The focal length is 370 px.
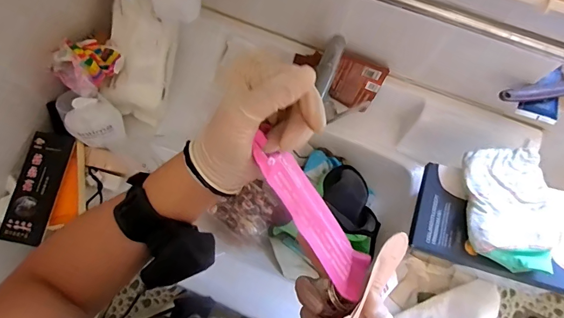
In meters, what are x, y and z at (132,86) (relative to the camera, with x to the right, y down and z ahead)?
(-0.250, -0.121, 0.595)

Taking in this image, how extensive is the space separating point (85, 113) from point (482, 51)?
0.61m

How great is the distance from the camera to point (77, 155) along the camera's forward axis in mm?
583

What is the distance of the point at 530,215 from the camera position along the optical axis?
0.55m

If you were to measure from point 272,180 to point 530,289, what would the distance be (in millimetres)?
1502

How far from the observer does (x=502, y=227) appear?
539 mm

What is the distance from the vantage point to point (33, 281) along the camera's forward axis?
284 mm

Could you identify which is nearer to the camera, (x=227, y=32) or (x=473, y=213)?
(x=473, y=213)

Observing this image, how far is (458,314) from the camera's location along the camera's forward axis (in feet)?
1.99

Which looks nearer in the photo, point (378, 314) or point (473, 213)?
point (378, 314)

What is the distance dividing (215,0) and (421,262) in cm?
57.6

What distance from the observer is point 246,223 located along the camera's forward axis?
67.4cm

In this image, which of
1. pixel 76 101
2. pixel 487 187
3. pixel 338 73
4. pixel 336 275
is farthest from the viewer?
pixel 338 73

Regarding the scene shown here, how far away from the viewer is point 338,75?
673mm

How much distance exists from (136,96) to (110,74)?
0.177 ft

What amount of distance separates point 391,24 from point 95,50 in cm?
48.2

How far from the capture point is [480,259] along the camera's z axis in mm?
557

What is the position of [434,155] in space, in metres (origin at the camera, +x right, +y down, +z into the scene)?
(0.280, -0.007, 0.715)

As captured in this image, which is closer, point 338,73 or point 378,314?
point 378,314

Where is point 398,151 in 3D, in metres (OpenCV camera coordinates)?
(0.217, -0.014, 0.724)

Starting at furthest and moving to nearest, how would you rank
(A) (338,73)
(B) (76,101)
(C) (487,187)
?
1. (A) (338,73)
2. (C) (487,187)
3. (B) (76,101)

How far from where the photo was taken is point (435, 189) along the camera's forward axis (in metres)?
0.59

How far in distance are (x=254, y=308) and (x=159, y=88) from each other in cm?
41.5
